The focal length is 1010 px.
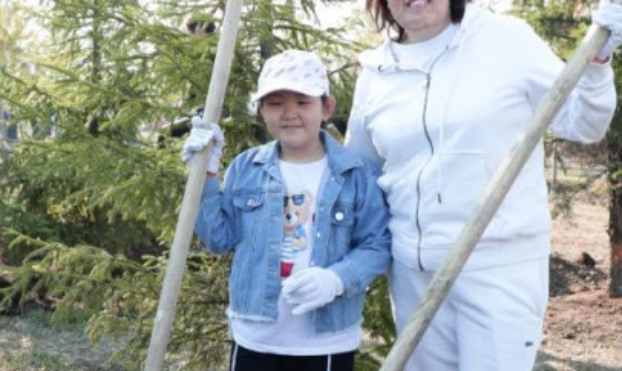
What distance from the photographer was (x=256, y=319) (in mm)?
3288

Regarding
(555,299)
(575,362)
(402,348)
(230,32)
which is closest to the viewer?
(402,348)

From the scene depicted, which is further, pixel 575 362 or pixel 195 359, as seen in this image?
pixel 575 362

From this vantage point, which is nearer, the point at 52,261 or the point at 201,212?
the point at 201,212

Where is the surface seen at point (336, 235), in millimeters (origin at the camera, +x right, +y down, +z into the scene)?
(83, 163, 3292)

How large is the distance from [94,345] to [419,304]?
375 cm

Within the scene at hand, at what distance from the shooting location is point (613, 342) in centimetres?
744

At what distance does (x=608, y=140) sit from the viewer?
8.12 meters

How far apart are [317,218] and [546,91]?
0.83 meters

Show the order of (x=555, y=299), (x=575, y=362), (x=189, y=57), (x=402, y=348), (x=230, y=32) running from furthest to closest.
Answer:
(x=555, y=299)
(x=575, y=362)
(x=189, y=57)
(x=230, y=32)
(x=402, y=348)

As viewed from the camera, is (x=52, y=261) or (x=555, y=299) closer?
(x=52, y=261)

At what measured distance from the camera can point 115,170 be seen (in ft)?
15.0

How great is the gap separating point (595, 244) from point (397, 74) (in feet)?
32.1

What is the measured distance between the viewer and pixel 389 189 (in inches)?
132

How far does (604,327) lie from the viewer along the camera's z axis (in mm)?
7821

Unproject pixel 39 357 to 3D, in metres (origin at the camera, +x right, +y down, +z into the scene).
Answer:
(-1.71, 1.09, 6.37)

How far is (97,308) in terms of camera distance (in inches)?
202

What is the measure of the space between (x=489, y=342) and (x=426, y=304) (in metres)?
0.25

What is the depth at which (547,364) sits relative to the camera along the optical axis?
22.5ft

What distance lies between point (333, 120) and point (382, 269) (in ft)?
5.81

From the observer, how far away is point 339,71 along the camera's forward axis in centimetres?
484

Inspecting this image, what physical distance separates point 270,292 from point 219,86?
80 centimetres

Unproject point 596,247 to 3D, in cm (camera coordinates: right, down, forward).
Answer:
(347, 76, 1225)
